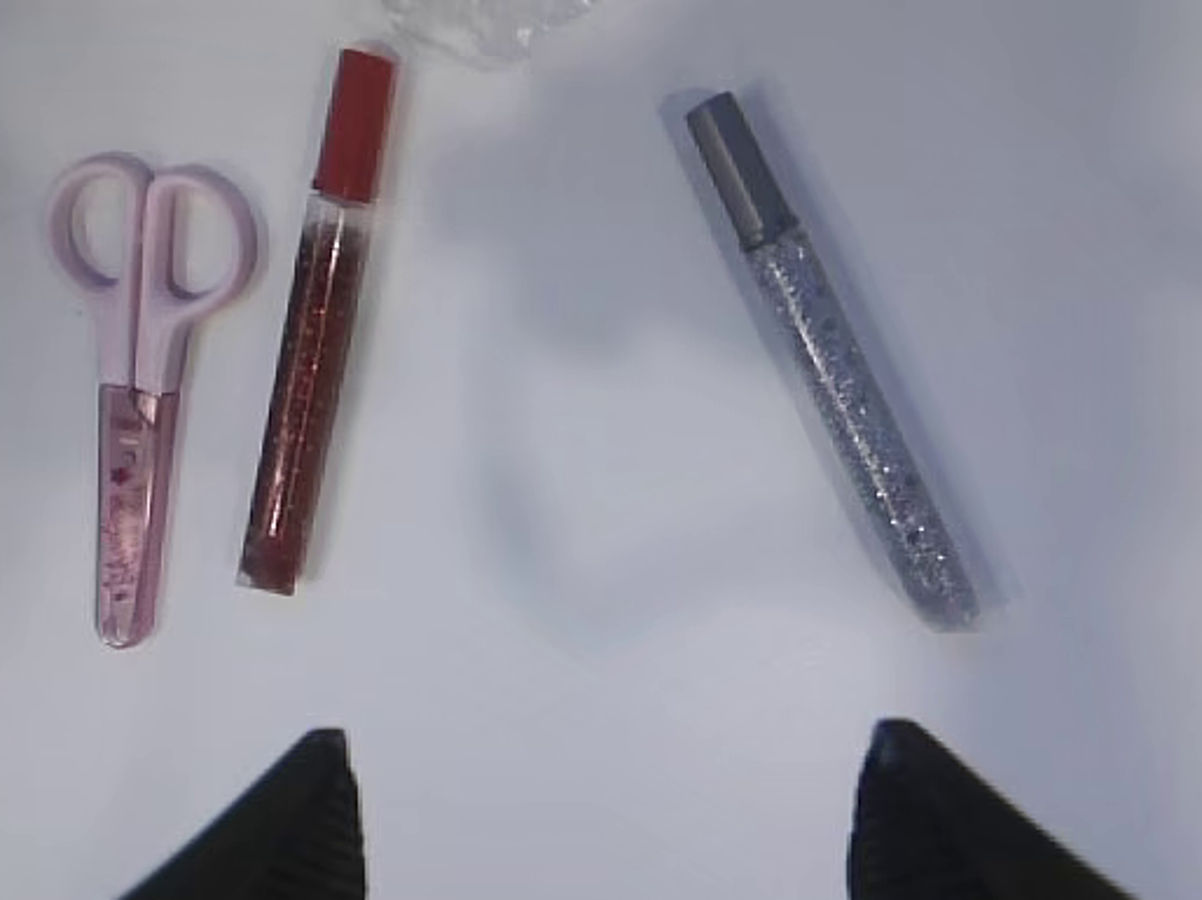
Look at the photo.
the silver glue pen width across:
1.3 cm
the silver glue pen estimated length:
12.8 cm
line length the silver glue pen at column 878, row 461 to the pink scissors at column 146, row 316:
17.9 cm
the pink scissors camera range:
28.3 cm
